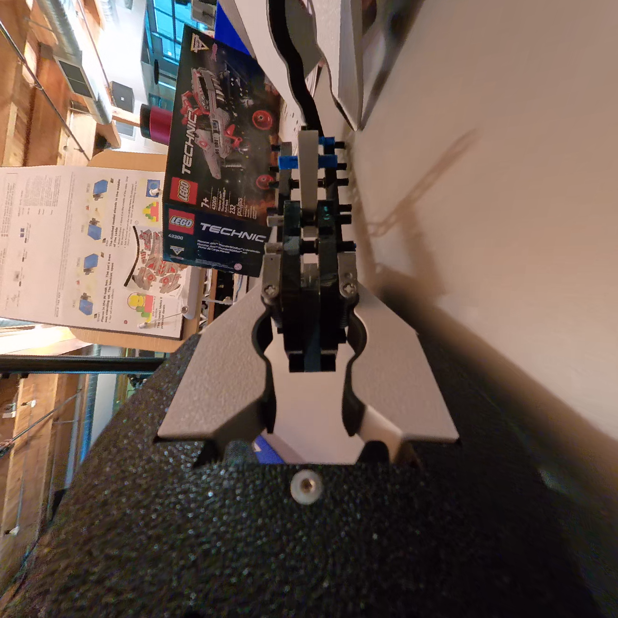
Looking at the instruction sheet @ (84, 247) and the beige table @ (484, 167), the camera sits closer to the beige table.
Looking at the spot at (238, 15) and the lego chassis @ (309, 188), the camera sits closer to the lego chassis @ (309, 188).
Looking at the spot at (595, 596) and the spot at (178, 266), the camera sits closer to the spot at (595, 596).
Looking at the spot at (114, 521) and the spot at (454, 314), the camera sits closer to the spot at (114, 521).
Looking at the spot at (372, 382) and the spot at (197, 122), the camera sits closer to the spot at (372, 382).
